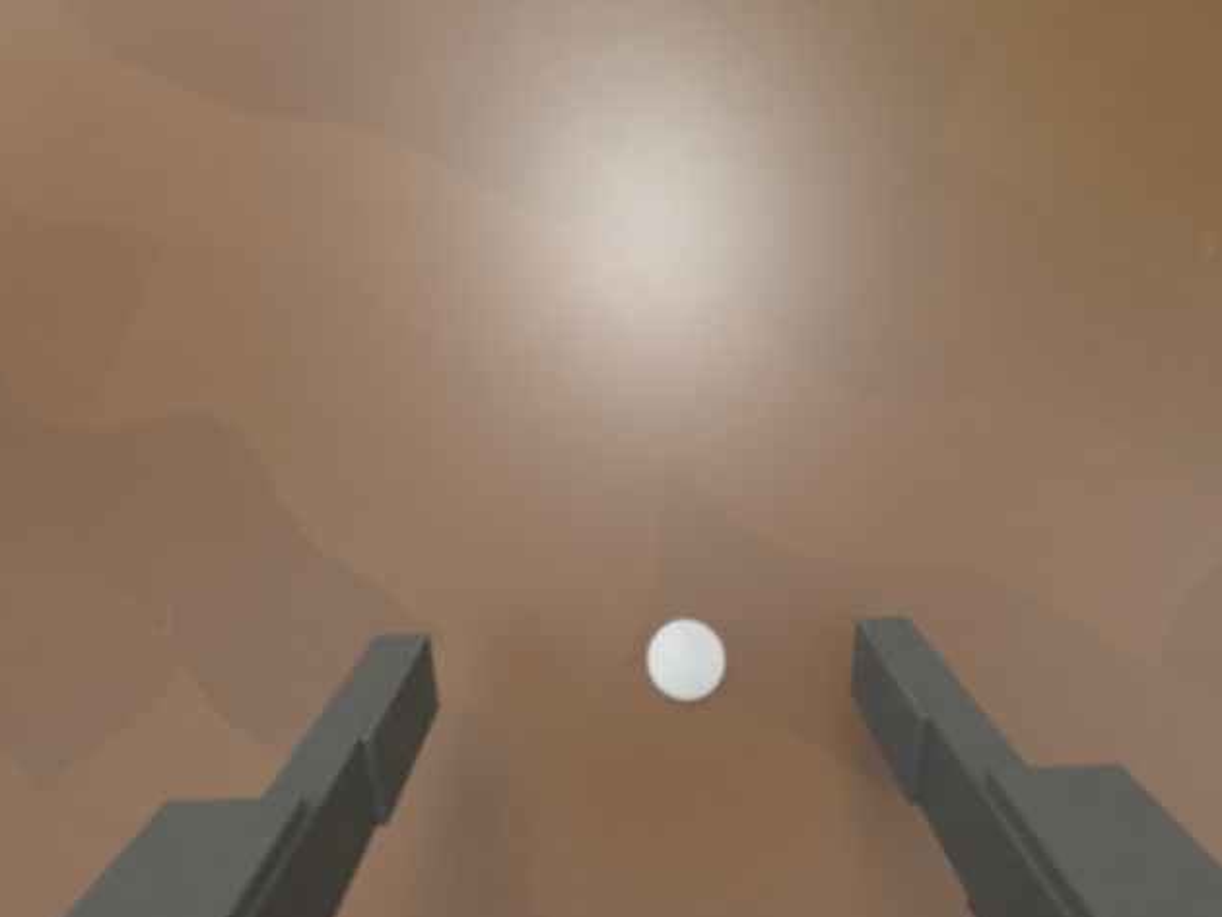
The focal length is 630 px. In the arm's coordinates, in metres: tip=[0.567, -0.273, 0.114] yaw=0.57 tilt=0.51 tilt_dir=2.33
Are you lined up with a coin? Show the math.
Coin: at (686, 659)
Spot straight below the gripper: (654, 651)
Error right in the picture: about 0.008 m
Error up in the picture: about -0.002 m
Picture right, in the arm's axes = (cos(yaw), sin(yaw)) = (cos(0.57), sin(0.57)) = (0.842, 0.540)
Picture up, in the arm's axes = (-sin(yaw), cos(yaw)) = (-0.540, 0.842)
Move = error right * picture right + error up * picture up = 0.008 * (0.842, 0.540) + (-0.002) * (-0.540, 0.842) = (0.008, 0.003) m
New position = tip + move = (0.567, -0.273) + (0.008, 0.003) = (0.575, -0.270) m
Distance to move = sqrt(0.008^2 + 0.003^2) = 0.009 m
Lined up (within 0.02 m)? 0.009 < 0.02, so yes
